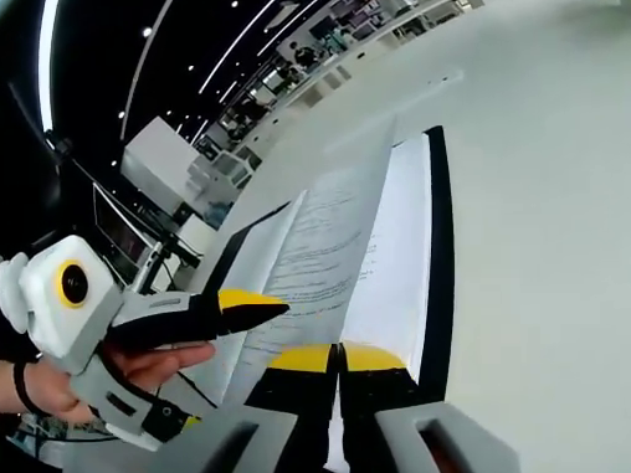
**Question:** I'm wondering how far pixel (463,200) is from pixel (230,184). (Unit: meters) Return JSON.
**Answer:** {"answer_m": 3.632}

**Question:** I'm wondering how far pixel (415,60) is from pixel (457,312). (Unit: meters) Return JSON.
**Answer:** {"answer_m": 0.590}

**Question:** I'm wondering how far pixel (422,42) is from pixel (470,168). (Unit: meters) Return JSON.
**Answer:** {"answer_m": 0.646}

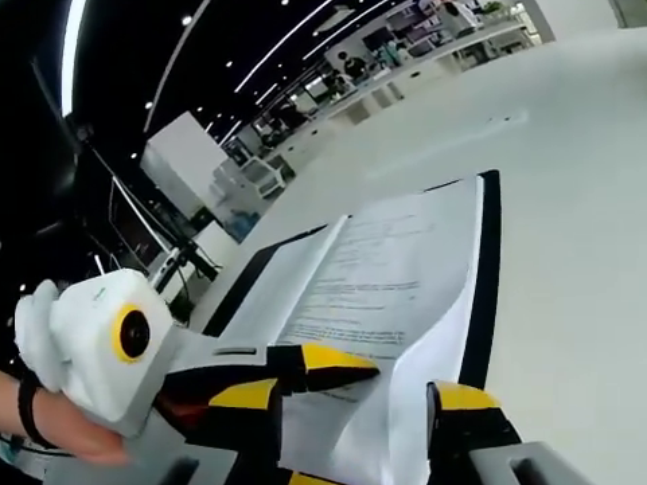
**Question:** I'm wondering how far pixel (388,308) is from pixel (330,473). (Unit: meters) Return JSON.
**Answer:** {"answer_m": 0.124}

**Question:** I'm wondering how far pixel (471,149) is from pixel (448,65). (Unit: meters) Return JSON.
**Answer:** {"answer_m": 2.434}

**Question:** I'm wondering how far pixel (526,388) is from pixel (279,43). (Unit: meters) Return JSON.
**Answer:** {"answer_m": 5.999}

